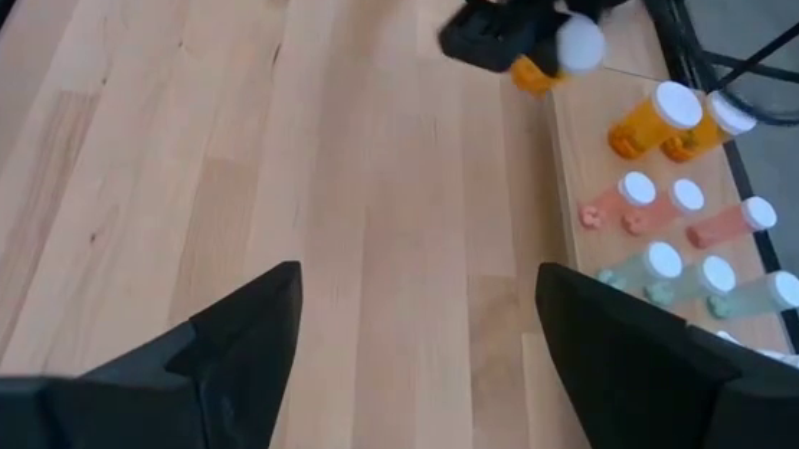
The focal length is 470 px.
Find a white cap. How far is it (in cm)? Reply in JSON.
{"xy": [678, 105], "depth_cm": 39.8}
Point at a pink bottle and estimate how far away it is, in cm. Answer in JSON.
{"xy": [749, 218], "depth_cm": 37.6}
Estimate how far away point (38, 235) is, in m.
0.342
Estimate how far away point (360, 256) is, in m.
0.395
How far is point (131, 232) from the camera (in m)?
0.358
